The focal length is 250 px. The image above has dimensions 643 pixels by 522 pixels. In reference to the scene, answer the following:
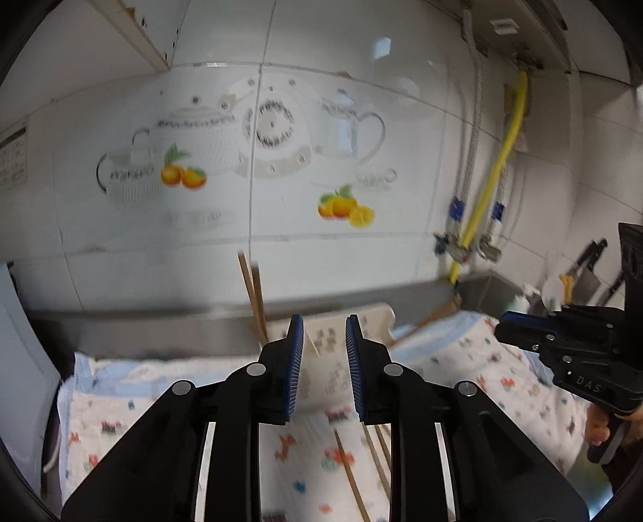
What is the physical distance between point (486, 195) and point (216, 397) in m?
0.551

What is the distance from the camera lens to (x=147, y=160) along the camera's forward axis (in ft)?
0.796

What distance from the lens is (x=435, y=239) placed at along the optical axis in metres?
0.483

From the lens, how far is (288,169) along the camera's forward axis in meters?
0.323

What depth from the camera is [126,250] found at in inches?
10.91

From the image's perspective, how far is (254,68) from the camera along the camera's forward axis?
0.241m

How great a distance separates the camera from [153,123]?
22.5 cm

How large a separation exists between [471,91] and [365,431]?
2.148 ft

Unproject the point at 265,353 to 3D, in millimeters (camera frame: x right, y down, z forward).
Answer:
(-23, 37, 91)

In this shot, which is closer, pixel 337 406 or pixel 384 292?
pixel 337 406

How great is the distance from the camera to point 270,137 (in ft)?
0.965

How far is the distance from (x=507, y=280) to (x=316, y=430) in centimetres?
62.2

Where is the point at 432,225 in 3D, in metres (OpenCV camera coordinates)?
(0.218, -0.068, 0.463)

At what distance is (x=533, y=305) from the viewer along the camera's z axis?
1.523 ft

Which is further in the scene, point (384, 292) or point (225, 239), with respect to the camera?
point (384, 292)

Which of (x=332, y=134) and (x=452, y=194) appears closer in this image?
(x=332, y=134)

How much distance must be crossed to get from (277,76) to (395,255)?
1.199ft
